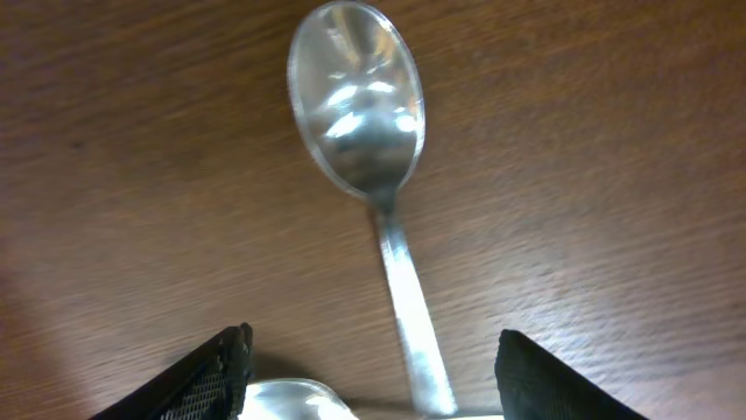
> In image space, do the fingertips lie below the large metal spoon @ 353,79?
yes
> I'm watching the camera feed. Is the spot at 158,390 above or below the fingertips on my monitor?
below
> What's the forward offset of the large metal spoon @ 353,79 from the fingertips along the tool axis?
0.067 m
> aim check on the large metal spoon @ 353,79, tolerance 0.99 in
no
